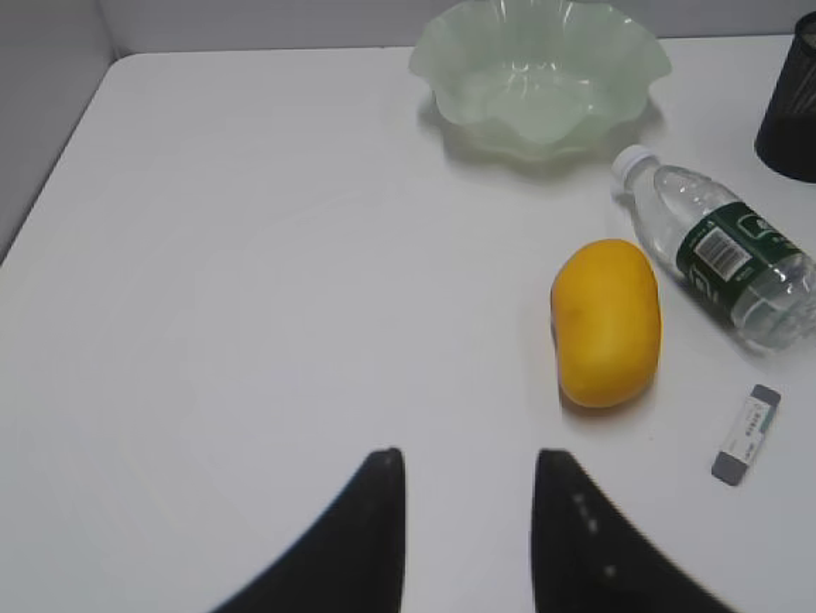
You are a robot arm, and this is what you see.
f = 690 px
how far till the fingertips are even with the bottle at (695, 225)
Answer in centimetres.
Around 33.7 cm
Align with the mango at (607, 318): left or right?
Right
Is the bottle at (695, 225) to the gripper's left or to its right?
Right
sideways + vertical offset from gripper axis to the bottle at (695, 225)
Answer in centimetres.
Right 15.0 cm and down 3.1 cm
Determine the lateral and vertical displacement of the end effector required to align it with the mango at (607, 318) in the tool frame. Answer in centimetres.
Right 8.3 cm and down 6.7 cm
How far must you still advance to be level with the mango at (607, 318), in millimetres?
Around 265 mm
